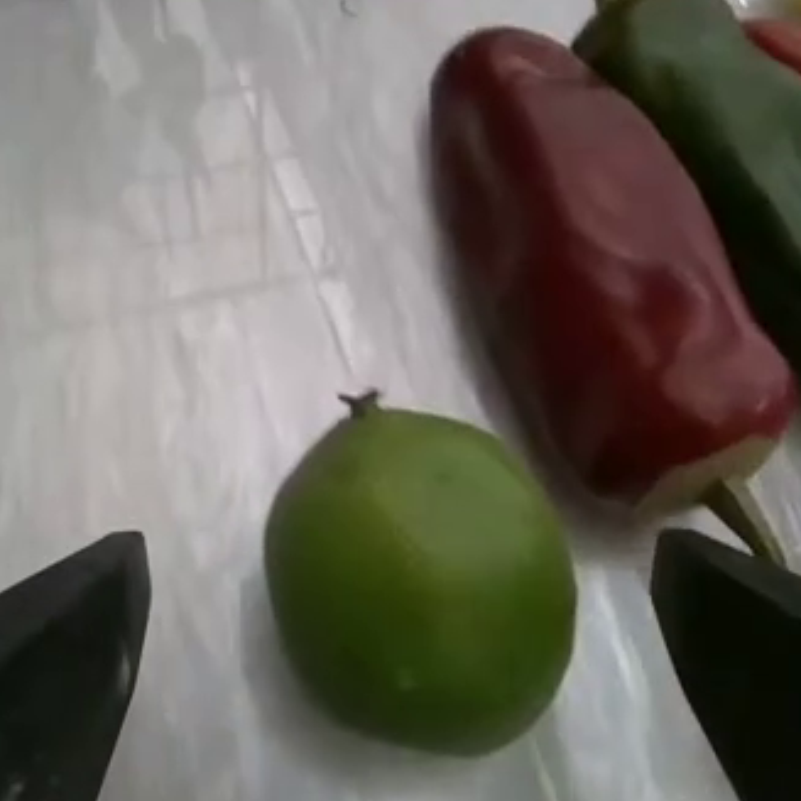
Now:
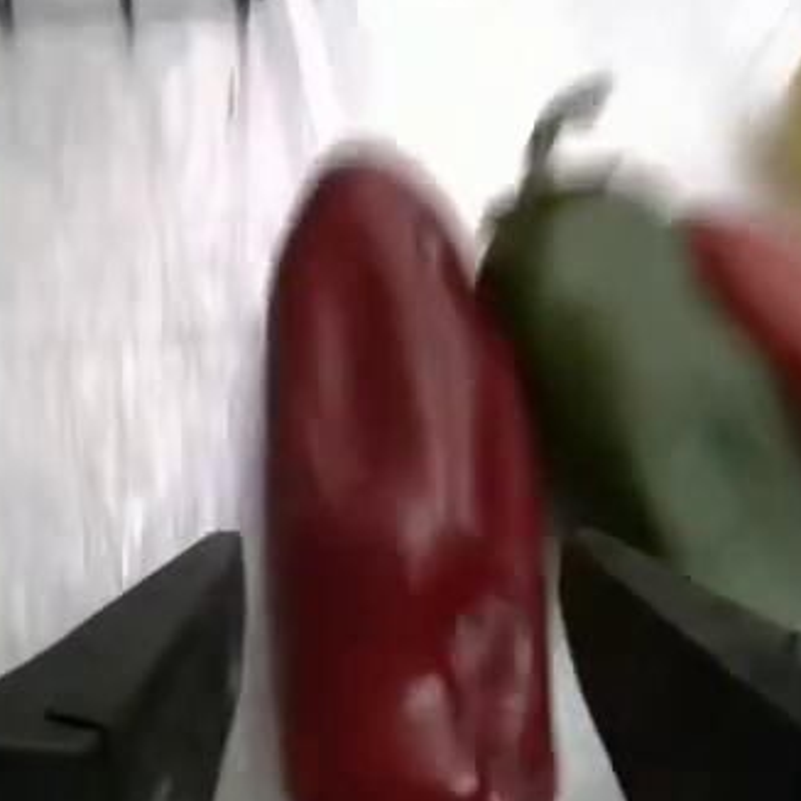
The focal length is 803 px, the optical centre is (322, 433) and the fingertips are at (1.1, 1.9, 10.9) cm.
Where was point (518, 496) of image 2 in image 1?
[683, 208]
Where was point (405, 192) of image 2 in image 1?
[522, 42]
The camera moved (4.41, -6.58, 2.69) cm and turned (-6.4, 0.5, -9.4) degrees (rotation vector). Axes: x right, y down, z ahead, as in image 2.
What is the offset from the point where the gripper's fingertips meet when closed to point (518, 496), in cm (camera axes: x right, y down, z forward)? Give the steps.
Same point in image 1: (683, 208)
Lens distortion: small
Corrected for the turn = (683, 208) rotated by (6.4, -0.5, 9.4) degrees = (727, 174)
Disparity in y = 174 − 496 = -322 px
Pixels from centre = 174 − 433 = -259 px
Depth = (focal length × move down − pixels from centre × move ahead) / disparity = (803 × (-6.58) − (-259) × 2.69) / (-322) = (-5283.74 − (-696.71)) / (-322) = -4587.03 / (-322) = 14.2 cm
Right of the camera = (x − centre x) × depth / focal length = (518 − 322) × 14.2 / 803 = 3.5 cm
Down from the camera = (y − centre y) × depth / focal length = (496 − 433) × 14.2 / 803 = 1.1 cm
Offset = (right, down, depth) − fingertips = (3.5, 1.1, 14.2) − (1.1, 1.9, 10.9) = (2.4, -0.8, 3.3) cm
Between the fingers? no
